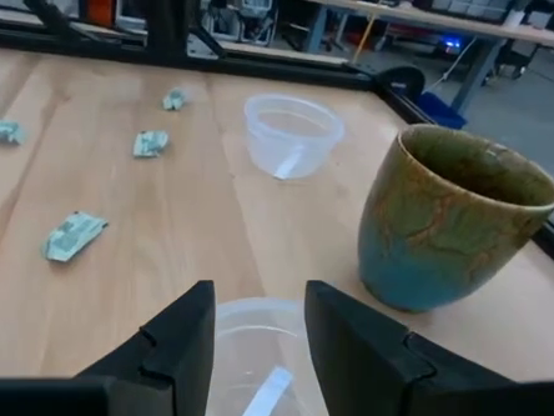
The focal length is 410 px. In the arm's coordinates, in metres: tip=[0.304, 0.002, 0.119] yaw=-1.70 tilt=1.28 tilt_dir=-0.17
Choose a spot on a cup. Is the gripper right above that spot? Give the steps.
Cup: pixel (462, 199)
Spot straight below the gripper: below the image
Error right in the image: about 0.126 m
Error up in the image: about 0.110 m
Image right, in the arm's axes = (cos(yaw), sin(yaw)) = (cos(-1.70), sin(-1.70)) = (-0.129, -0.992)
Image up, in the arm's axes = (-sin(yaw), cos(yaw)) = (0.992, -0.129)
Move = error right * image right + error up * image up = 0.126 * (-0.129, -0.992) + 0.110 * (0.992, -0.129) = (0.093, -0.139) m
Goal = tip + move = (0.304, 0.002) + (0.093, -0.139) = (0.397, -0.137) m
Length of the move = sqrt(0.093^2 + (-0.139)^2) = 0.167 m
Lined up (within 0.02 m)? 0.167 >= 0.02, so no
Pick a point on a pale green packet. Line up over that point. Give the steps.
Pale green packet: pixel (82, 226)
Spot straight below the gripper: below the image
Error right in the image: about -0.098 m
Error up in the image: about 0.168 m
Image right, in the arm's axes = (cos(yaw), sin(yaw)) = (cos(-1.70), sin(-1.70)) = (-0.129, -0.992)
Image up, in the arm's axes = (-sin(yaw), cos(yaw)) = (0.992, -0.129)
Move = error right * image right + error up * image up = -0.098 * (-0.129, -0.992) + 0.168 * (0.992, -0.129) = (0.179, 0.076) m
Goal = tip + move = (0.304, 0.002) + (0.179, 0.076) = (0.483, 0.078) m
Length of the move = sqrt(0.179^2 + 0.076^2) = 0.194 m
Already lined up (within 0.02 m)? 0.194 >= 0.02, so no
